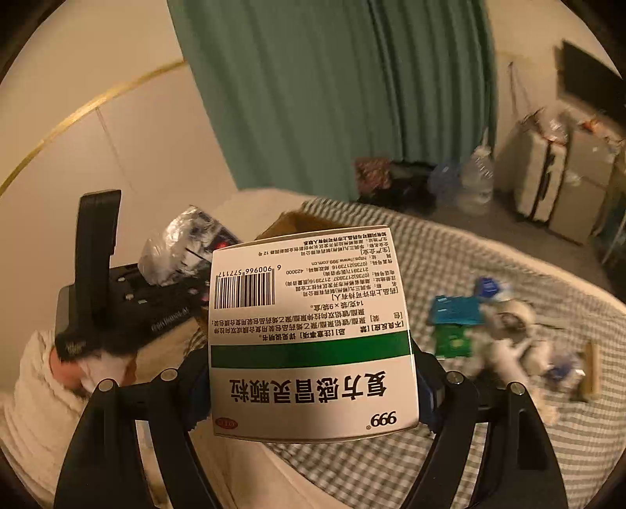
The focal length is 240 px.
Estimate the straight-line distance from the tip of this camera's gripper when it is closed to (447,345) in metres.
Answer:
0.321

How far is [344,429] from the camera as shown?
6.9 cm

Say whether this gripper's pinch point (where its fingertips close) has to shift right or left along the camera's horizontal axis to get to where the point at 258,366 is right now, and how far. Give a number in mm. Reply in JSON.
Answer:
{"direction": "left", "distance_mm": 22}

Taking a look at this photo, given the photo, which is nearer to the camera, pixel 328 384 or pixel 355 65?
pixel 328 384

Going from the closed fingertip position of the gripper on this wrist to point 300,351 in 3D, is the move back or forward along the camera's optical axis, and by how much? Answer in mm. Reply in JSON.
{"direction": "back", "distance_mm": 47}

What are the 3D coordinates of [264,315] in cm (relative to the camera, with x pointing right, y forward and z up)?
(-2.0, 8.9, -2.0)

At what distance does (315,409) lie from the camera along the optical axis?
0.073 meters

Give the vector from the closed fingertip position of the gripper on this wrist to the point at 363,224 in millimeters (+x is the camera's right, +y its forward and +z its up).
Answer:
(110, 427, 128)

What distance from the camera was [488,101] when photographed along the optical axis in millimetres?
1125

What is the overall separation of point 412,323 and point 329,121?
1146 mm

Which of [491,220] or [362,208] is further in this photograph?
[491,220]

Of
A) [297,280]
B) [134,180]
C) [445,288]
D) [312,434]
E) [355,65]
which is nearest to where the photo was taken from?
[312,434]

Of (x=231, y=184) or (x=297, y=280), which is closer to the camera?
(x=297, y=280)

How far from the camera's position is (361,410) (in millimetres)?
71

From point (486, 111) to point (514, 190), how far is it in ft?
2.118

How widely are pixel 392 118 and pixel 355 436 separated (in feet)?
6.998

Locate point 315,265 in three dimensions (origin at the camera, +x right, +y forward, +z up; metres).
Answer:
(0.000, 0.096, -0.001)

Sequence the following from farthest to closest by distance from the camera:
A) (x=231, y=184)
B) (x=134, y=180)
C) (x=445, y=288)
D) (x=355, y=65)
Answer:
(x=355, y=65) → (x=231, y=184) → (x=134, y=180) → (x=445, y=288)

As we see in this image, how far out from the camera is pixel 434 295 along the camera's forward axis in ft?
1.343

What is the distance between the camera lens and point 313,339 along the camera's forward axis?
0.084 metres

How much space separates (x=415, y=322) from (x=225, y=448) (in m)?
0.393

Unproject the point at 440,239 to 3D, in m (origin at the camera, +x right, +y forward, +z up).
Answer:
(0.268, 0.472, 0.050)

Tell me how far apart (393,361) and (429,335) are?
1.131 feet

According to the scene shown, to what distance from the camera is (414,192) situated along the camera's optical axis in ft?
4.842

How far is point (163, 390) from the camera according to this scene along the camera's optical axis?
63mm

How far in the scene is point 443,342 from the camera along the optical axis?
0.349 m

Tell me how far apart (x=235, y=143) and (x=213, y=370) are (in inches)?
38.23
